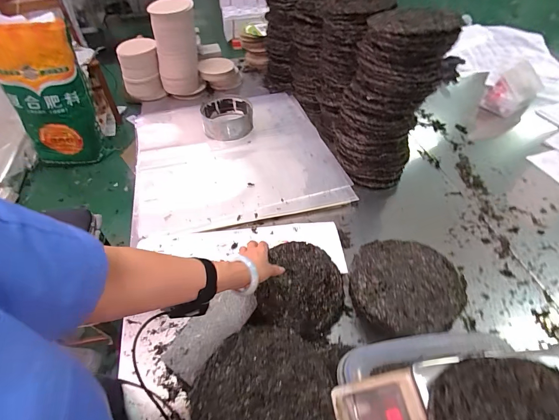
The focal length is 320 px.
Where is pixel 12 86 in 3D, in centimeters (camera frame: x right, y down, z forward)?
(-135.9, -62.6, 156.2)

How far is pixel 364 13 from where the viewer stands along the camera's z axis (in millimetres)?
888

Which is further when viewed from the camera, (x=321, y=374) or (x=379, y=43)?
(x=379, y=43)

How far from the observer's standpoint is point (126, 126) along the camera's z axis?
2327 mm

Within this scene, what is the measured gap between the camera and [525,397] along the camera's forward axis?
363 millimetres

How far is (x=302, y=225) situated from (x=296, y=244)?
0.13 metres

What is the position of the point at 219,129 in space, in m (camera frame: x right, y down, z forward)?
(-0.216, -0.281, 1.122)

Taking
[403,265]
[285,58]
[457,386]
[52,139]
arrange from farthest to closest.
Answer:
[52,139] → [285,58] → [403,265] → [457,386]

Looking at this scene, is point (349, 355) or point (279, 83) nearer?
point (349, 355)

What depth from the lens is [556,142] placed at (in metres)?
1.20

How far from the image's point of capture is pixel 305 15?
3.795ft

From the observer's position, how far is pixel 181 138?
45.40 inches

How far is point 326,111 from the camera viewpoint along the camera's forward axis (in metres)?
1.14

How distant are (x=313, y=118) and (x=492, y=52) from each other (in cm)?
112.8

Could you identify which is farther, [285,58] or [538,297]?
[285,58]

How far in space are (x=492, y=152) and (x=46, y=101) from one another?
207.7 cm

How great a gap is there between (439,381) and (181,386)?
0.49 metres

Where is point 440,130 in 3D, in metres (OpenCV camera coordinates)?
(0.609, -0.301, 1.257)

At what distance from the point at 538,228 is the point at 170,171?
3.608 ft

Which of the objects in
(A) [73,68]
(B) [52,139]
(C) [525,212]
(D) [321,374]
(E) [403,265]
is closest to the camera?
(D) [321,374]

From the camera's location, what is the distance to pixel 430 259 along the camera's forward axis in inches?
27.09

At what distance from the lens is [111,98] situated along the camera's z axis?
7.311 feet

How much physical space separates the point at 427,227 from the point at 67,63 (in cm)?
180.3
